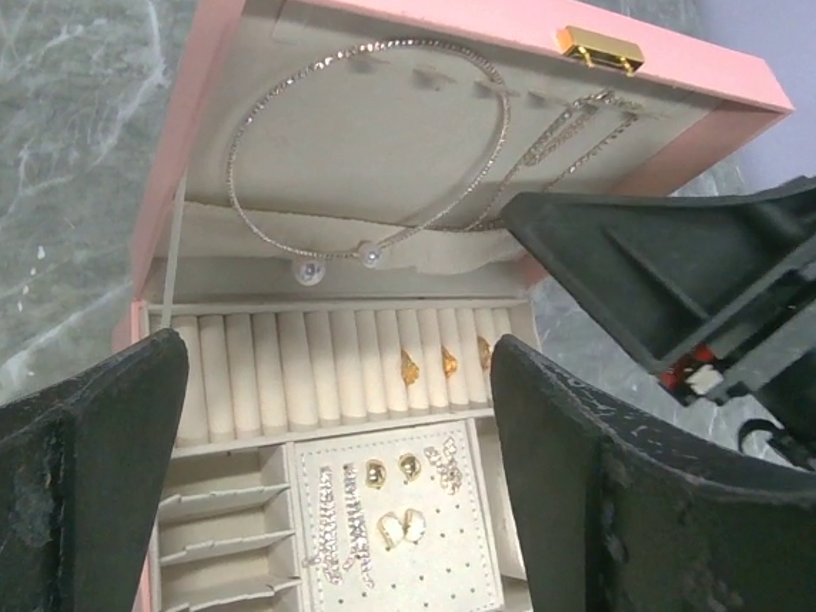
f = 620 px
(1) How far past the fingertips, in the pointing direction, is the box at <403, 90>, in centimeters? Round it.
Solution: 10
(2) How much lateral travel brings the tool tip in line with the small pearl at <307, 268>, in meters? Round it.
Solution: left: 0.02
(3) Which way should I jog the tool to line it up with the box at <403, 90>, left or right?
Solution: right
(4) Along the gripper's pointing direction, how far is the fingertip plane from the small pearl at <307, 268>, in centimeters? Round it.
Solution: 10
